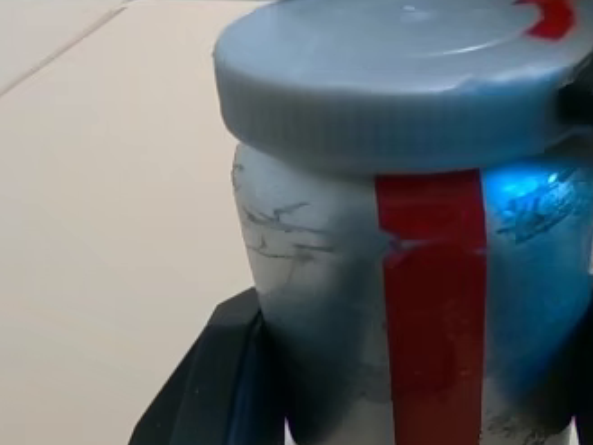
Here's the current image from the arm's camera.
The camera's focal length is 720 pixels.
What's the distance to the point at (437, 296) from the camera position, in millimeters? approximately 86 millimeters
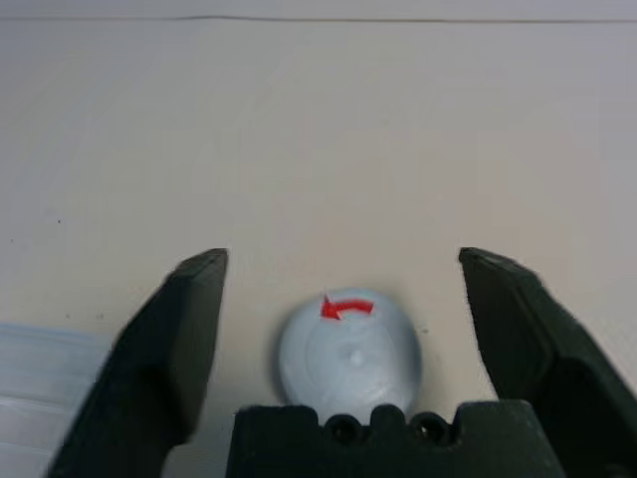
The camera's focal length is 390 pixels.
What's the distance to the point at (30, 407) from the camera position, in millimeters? approximately 144 millimeters
